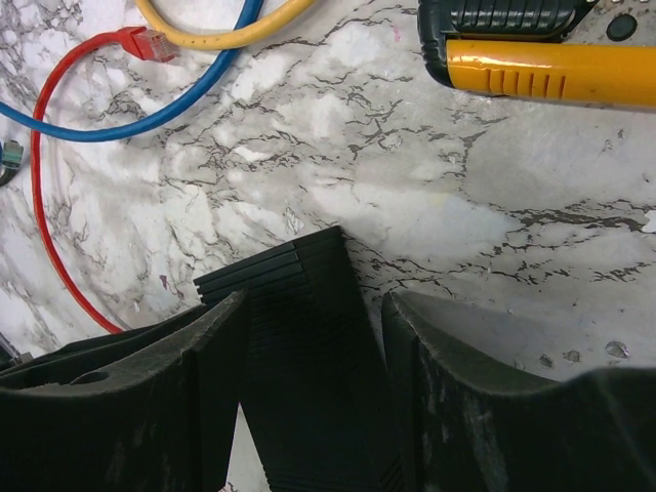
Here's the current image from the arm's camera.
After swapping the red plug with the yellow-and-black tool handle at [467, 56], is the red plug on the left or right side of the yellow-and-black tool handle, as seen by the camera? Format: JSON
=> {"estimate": "right"}
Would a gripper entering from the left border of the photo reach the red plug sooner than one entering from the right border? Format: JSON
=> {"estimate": "yes"}
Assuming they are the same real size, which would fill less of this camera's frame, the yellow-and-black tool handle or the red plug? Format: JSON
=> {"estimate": "the red plug"}
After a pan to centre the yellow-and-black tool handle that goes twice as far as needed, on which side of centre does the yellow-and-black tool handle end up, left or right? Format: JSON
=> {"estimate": "left"}
